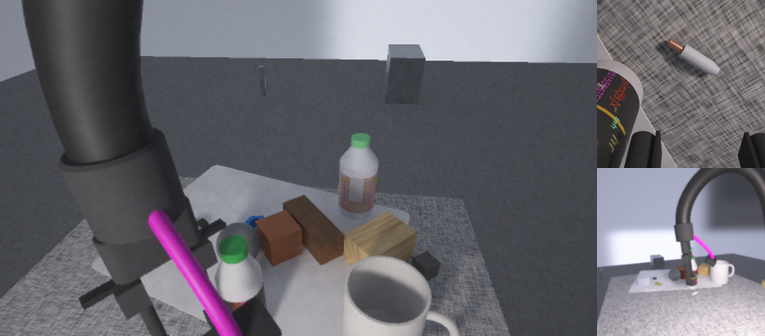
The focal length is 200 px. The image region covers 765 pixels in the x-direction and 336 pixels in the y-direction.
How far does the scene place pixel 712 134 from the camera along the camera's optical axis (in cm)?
18.3

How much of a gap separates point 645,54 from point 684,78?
0.112 ft

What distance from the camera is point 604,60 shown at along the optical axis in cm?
14.4

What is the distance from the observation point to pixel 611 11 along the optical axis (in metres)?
0.13

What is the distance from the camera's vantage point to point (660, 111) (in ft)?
0.56

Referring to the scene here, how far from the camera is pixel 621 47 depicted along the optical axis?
14.4 centimetres

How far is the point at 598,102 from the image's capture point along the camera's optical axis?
107 mm

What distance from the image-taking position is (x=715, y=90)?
160mm

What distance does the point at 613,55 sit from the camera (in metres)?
0.15

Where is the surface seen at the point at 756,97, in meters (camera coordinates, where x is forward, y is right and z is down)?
(0.162, 0.059, 0.011)

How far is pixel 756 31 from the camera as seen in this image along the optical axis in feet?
0.45

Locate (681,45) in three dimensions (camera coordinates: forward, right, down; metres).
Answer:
(0.136, 0.000, -0.026)

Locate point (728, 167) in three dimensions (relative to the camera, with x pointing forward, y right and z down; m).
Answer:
(0.204, 0.047, 0.083)

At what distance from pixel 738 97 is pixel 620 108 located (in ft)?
0.30
